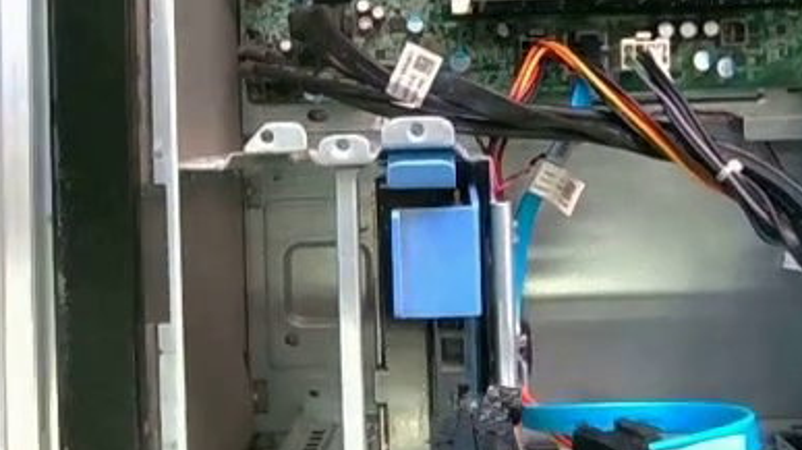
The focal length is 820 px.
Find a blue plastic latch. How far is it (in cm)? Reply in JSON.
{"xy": [434, 241], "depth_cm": 19.8}
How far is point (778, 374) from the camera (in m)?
0.350
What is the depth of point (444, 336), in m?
0.202
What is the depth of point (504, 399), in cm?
17.4
